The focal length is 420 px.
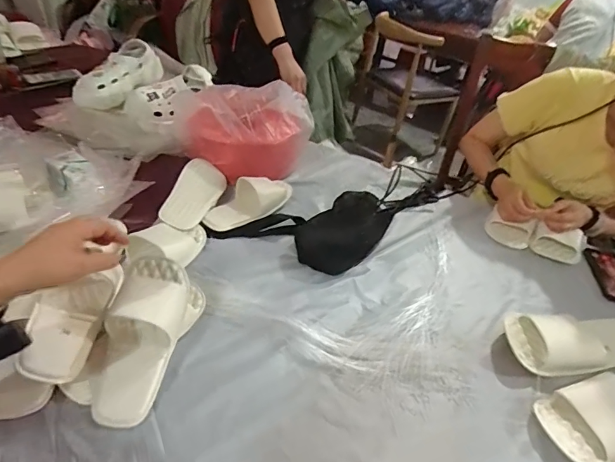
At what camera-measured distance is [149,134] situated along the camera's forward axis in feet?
3.62

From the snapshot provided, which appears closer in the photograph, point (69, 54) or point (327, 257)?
point (327, 257)

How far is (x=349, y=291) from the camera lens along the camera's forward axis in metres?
0.75

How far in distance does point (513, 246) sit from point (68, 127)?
1111 mm

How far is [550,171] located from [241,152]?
71.9 cm

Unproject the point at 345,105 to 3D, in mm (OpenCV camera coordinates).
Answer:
(240, -800, 2690)

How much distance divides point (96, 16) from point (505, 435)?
8.163 feet

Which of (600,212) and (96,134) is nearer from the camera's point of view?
(600,212)

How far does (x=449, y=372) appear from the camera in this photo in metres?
0.64

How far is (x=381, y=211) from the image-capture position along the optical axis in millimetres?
886

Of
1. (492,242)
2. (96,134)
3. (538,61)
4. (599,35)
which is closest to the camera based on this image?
(492,242)

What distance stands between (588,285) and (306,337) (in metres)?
0.59

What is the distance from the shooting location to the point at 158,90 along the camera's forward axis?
1.10 meters

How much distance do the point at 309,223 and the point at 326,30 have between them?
1.14 metres

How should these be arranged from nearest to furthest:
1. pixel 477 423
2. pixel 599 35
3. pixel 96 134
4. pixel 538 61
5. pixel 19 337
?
pixel 19 337 < pixel 477 423 < pixel 96 134 < pixel 538 61 < pixel 599 35

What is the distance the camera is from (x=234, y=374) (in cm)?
61.1

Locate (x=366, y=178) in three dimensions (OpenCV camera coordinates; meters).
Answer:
(0.144, -0.130, 1.040)

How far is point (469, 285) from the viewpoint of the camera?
80.8 centimetres

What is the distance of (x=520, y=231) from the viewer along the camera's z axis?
929mm

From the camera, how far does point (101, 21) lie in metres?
2.11

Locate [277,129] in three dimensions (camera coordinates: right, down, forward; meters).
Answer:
(-0.069, -0.231, 0.967)

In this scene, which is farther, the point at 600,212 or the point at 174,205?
the point at 600,212

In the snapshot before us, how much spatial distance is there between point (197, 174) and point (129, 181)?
0.15 meters
